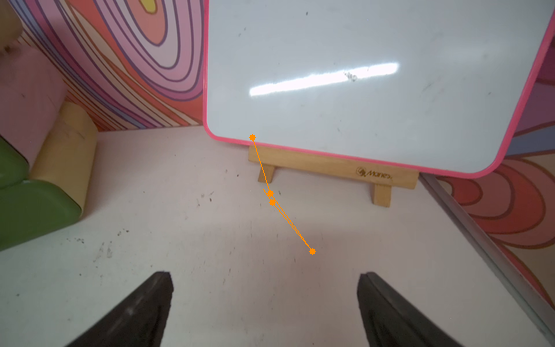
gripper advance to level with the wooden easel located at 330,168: 148 mm
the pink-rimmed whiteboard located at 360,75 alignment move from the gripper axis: 100 mm right and 82 mm up
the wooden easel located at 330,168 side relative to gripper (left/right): right
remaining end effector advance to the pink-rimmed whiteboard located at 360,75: 175 mm
